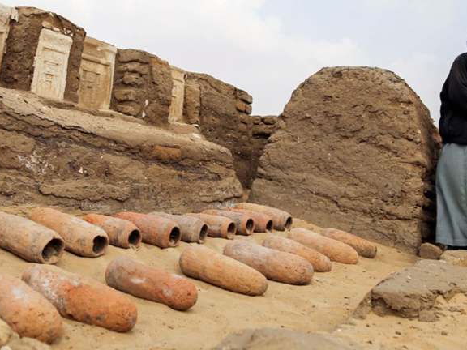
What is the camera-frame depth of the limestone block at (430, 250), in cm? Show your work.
Opposite edges: (417, 251), (443, 251)
True size across the line of sight ≈ 28.2 cm
Size in the image = 443 − 417 = 26 px
Focal length ≈ 470 px
Depth = focal length × true size / size in the image = 470 × 28.2 / 26 = 509.8 cm
